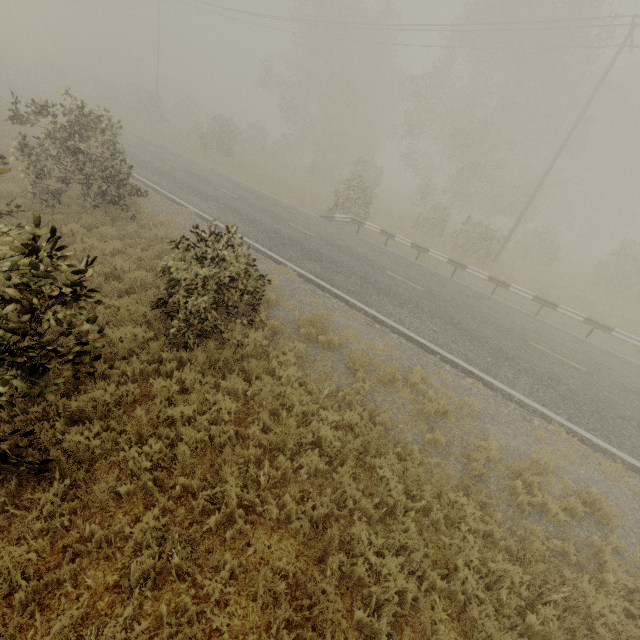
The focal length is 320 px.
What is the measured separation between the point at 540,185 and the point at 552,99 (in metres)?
12.3

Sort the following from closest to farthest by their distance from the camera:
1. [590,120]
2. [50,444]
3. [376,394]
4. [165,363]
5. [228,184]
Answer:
1. [50,444]
2. [165,363]
3. [376,394]
4. [228,184]
5. [590,120]

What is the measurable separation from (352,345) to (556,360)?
707 centimetres

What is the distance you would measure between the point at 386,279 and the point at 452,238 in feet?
32.0

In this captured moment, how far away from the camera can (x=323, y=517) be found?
16.0 feet

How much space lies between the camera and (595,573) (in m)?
5.05

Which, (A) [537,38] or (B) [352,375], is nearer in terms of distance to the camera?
(B) [352,375]

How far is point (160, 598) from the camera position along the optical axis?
3.66 m

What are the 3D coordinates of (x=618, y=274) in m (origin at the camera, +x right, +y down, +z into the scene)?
(19.88, -3.03, 21.31)

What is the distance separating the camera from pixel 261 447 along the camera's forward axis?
557 cm

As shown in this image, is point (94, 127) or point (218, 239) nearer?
point (218, 239)

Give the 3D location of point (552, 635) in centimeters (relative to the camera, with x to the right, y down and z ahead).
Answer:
(292, 397, 402)

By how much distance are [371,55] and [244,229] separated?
26944 mm

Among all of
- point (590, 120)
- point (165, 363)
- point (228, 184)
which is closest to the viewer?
point (165, 363)

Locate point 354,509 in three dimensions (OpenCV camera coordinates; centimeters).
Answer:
(54, 296, 500)

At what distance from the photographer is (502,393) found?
8406 mm

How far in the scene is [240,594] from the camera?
3865mm

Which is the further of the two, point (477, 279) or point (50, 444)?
point (477, 279)

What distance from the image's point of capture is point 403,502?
197 inches

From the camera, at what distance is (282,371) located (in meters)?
6.63

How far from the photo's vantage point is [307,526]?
436cm

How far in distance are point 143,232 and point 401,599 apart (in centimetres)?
1213
